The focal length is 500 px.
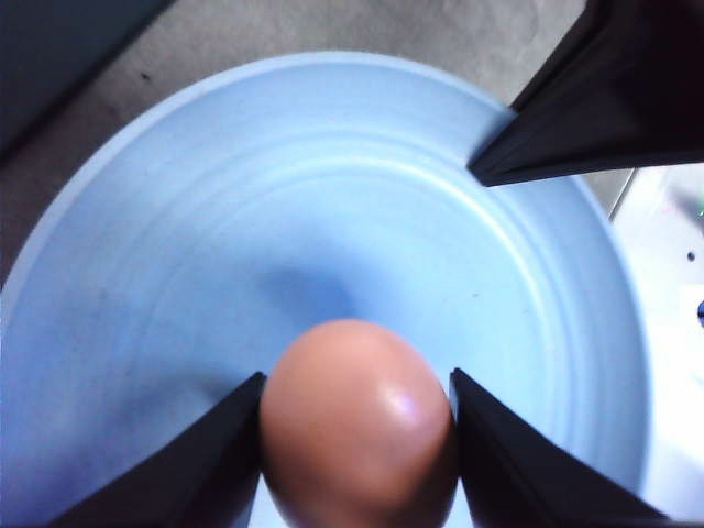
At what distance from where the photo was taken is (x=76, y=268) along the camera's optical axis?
0.428 feet

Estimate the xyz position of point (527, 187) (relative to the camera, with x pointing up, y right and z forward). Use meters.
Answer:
(0.027, 0.056, 0.175)

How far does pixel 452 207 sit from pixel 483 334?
0.048 meters

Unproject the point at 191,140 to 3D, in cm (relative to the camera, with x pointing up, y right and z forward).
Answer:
(3.5, -4.9, 14.2)

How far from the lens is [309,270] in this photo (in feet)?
0.574

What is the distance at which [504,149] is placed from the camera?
0.515 ft

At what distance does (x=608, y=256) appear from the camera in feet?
0.558

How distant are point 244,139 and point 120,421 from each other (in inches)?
3.52

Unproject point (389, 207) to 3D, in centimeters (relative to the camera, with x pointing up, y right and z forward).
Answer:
(2.0, 0.9, 18.0)

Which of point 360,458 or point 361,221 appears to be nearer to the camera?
point 360,458

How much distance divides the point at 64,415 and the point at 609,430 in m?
0.166

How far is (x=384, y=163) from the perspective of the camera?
17.4cm

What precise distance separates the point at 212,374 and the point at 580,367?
12.5 cm

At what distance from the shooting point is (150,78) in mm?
253

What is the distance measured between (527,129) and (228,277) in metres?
0.104

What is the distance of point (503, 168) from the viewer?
16.2 cm

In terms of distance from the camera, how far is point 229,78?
13.7 cm

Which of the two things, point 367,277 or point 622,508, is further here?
point 367,277

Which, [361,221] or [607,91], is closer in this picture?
[607,91]

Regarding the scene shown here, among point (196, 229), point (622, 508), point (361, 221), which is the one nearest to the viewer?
point (622, 508)

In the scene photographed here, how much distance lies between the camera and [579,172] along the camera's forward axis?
0.147 meters

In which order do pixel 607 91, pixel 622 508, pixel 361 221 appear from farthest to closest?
pixel 361 221 → pixel 607 91 → pixel 622 508

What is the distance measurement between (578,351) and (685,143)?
8.0cm
